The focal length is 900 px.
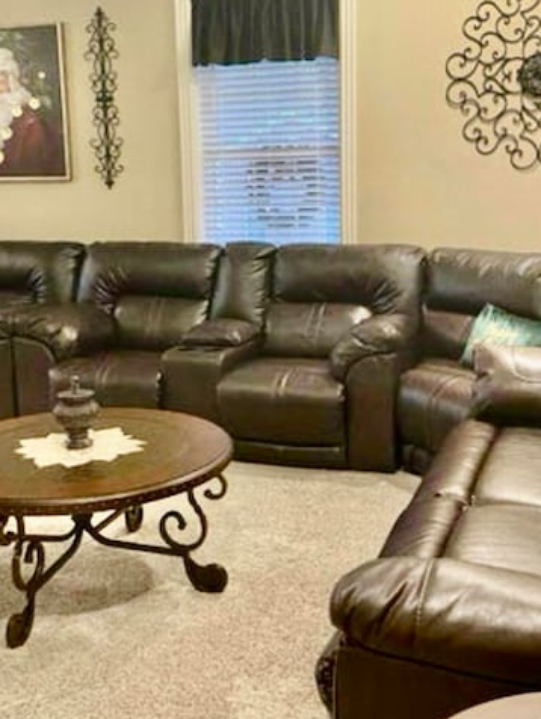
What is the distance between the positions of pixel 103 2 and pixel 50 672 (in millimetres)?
4012

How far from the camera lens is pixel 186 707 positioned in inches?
98.7

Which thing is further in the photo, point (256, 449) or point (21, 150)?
point (21, 150)

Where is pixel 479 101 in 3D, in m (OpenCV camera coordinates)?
(1.09, -1.34, 4.66)

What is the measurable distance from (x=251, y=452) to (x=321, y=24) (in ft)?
7.64

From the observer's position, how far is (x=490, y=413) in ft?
11.1

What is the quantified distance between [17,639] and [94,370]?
1.98 m

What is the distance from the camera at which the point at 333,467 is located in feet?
14.2

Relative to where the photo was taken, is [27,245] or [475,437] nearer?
[475,437]

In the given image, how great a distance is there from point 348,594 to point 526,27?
369 centimetres

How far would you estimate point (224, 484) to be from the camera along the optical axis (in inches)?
140

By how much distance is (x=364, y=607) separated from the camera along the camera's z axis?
1.67 metres

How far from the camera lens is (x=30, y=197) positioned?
5719mm

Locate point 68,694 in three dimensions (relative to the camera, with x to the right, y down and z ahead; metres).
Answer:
(-0.57, 0.94, 2.57)

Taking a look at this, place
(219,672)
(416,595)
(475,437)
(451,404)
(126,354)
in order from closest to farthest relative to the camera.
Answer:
(416,595) → (219,672) → (475,437) → (451,404) → (126,354)

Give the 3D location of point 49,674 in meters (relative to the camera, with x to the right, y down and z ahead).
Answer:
(-0.65, 0.91, 2.66)

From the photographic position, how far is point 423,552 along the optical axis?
237 cm

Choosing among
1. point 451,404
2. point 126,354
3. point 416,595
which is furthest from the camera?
point 126,354

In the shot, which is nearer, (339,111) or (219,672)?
(219,672)

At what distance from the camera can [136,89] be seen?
5319mm

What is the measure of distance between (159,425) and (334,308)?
1.67 metres

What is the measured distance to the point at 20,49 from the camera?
547 cm

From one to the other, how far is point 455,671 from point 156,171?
14.0ft
